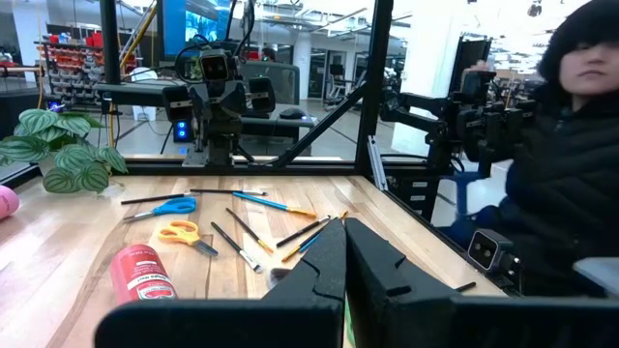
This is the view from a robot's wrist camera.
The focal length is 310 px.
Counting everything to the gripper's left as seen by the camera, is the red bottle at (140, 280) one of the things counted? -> yes
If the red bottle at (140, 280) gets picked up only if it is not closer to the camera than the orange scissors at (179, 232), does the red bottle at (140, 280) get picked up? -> no
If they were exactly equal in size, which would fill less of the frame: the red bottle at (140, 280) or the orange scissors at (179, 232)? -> the orange scissors
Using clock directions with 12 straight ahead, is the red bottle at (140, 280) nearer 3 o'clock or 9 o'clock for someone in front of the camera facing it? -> 3 o'clock
